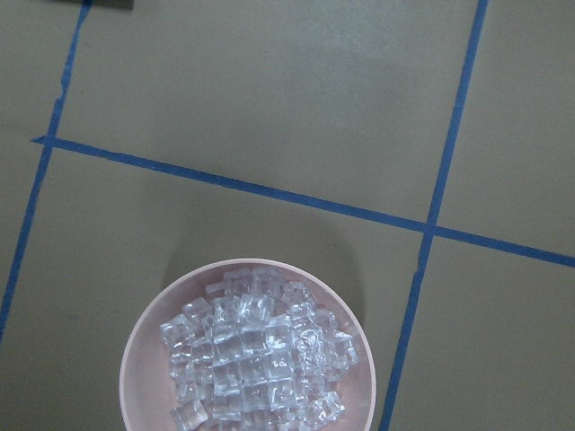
> From where this photo was taken, how far away is the surface at (138,109)?
a: 1.121 meters
b: 1.802 meters
c: 0.433 meters
d: 0.697 meters
c
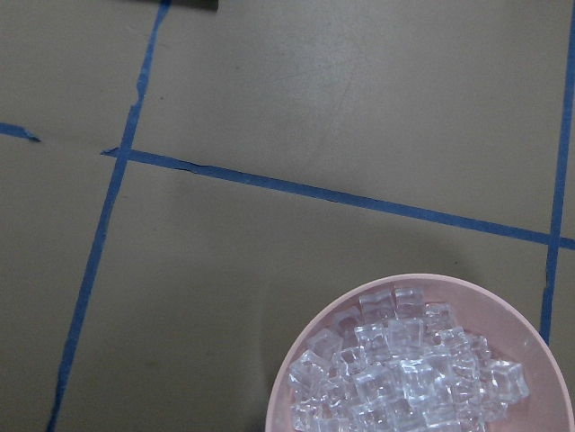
> From where this photo was taken, how far away is the surface at (411,113)?
a: 0.256 meters
b: 0.395 meters
b
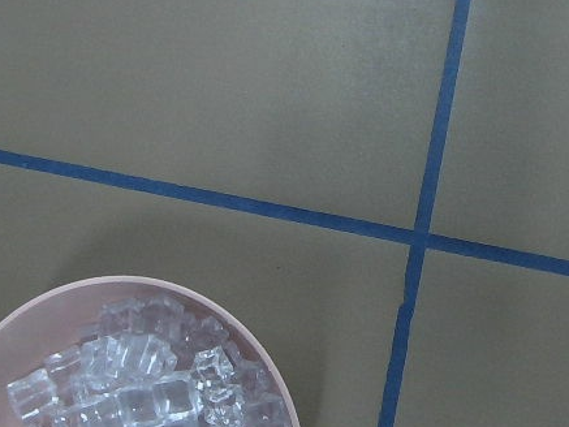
> From where this photo was taken, how far away is the surface at (409,64)?
a: 0.703 meters
b: 0.424 meters
c: 1.165 meters
b
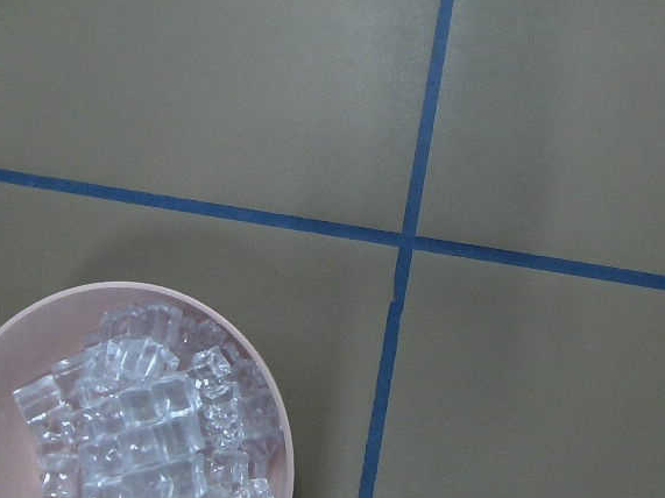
> From where this photo was taken, how far away is the surface at (556,272)?
a: 0.713 meters
b: 1.342 meters
c: 0.379 meters
c
